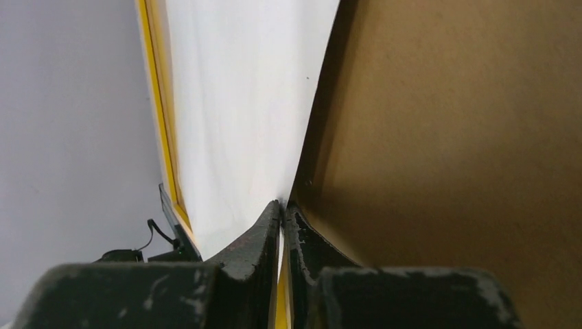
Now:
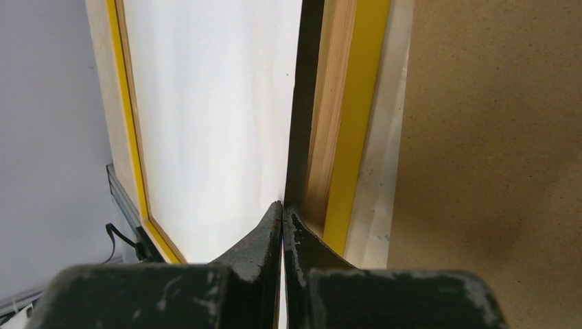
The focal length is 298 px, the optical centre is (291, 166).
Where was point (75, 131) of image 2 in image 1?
[134, 153]
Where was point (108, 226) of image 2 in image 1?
[149, 222]
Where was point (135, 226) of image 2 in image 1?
[173, 224]
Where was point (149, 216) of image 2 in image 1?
[178, 201]
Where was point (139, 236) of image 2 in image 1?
[177, 233]
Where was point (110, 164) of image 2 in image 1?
[161, 183]
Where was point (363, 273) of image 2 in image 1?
on the gripper
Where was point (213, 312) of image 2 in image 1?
on the gripper
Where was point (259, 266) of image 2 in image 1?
on the gripper
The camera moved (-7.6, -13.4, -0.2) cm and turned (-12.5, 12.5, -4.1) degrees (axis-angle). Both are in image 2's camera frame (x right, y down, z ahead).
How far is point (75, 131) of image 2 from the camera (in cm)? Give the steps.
Match in image 1: (134, 153)
Lens distortion: small
With the camera's turn undone = (134, 153) rotated by (12.5, -12.5, 4.1) degrees = (33, 62)
Parallax in y = 62 - 131 = -69 px
Pixels from centre = 62 - 166 = -104 px
Depth = (focal length * move down - pixels from centre * move ahead) / parallax = (298 * (-13.4) - (-104) * (-0.2)) / (-69) = (-3993.2 - 20.8) / (-69) = -4014 / (-69) = 58.2 cm
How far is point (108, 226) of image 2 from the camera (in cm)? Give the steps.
Match in image 1: (149, 222)
Lens distortion: small
With the camera's turn undone = (149, 222) rotated by (12.5, -12.5, 4.1) degrees = (59, 145)
Parallax in y = 145 - 226 = -81 px
Pixels from centre = 145 - 166 = -21 px
Depth = (focal length * move down - pixels from centre * move ahead) / parallax = (298 * (-13.4) - (-21) * (-0.2)) / (-81) = (-3993.2 - 4.2) / (-81) = -3997.4 / (-81) = 49.4 cm
